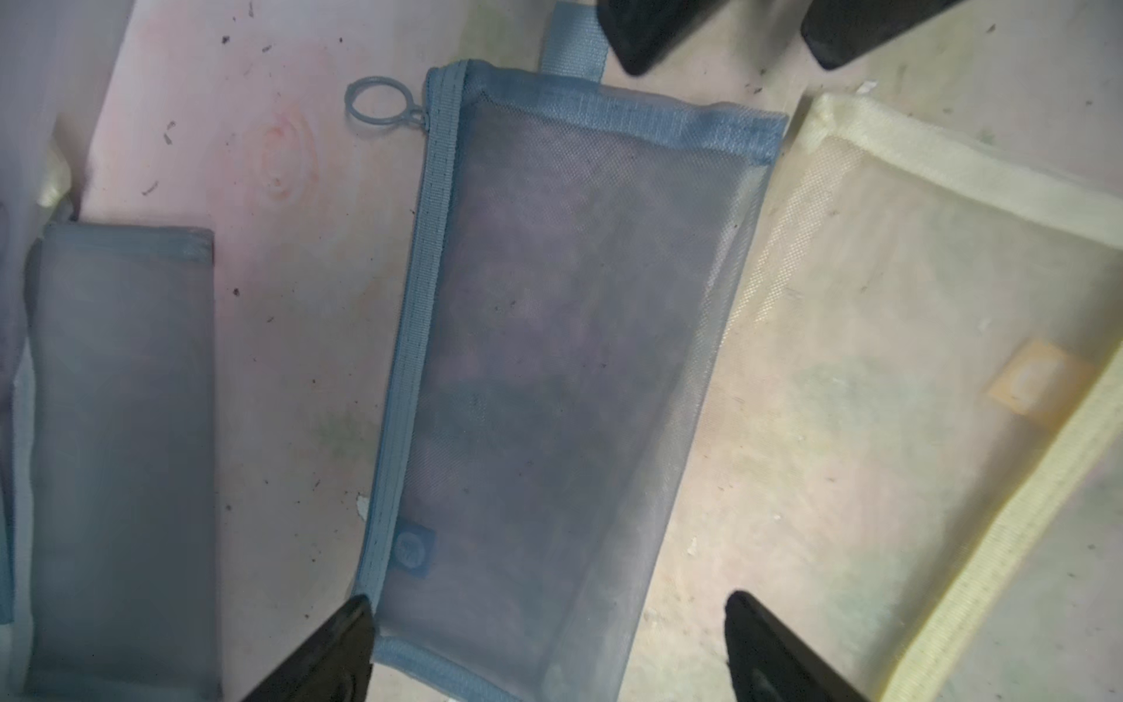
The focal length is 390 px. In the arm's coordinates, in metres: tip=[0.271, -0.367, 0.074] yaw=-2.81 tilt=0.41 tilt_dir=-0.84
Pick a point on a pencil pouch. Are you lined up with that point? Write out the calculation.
Pencil pouch: pixel (566, 363)
Spot straight below the gripper: (577, 493)
Gap right in the image ≈ -0.004 m
Gap up in the image ≈ 0.047 m
Image right, in the arm's axes = (cos(yaw), sin(yaw)) = (cos(-2.81), sin(-2.81)) = (-0.946, -0.326)
Image up, in the arm's axes = (-sin(yaw), cos(yaw)) = (0.326, -0.946)
Move = gap right × image right + gap up × image up = -0.004 × (-0.946, -0.326) + 0.047 × (0.326, -0.946) = (0.019, -0.043) m
New position = tip + move = (0.271, -0.367) + (0.019, -0.043) = (0.290, -0.410) m
Length of the move = √(0.019² + (-0.043)²) = 0.047 m
Lined up (within 0.02 m)? 0.047 ≥ 0.02, so no
